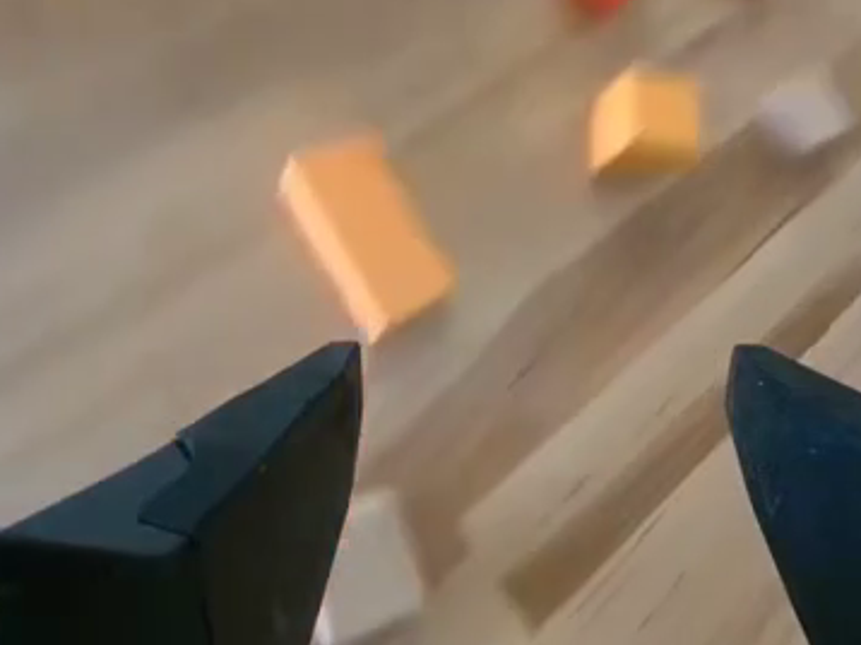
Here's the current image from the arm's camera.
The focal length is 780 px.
if the hand moves 0.16 m straight ahead, does it still fall short of the plain light-wood cube at column 802, row 111
Answer: yes
What forward advance puts the fingertips level with the orange block at column 383, row 263?
Answer: Close to 0.132 m.
Is the orange block at column 383, row 263 on the left or right of the gripper as seen in the photo?
Answer: The orange block at column 383, row 263? left.
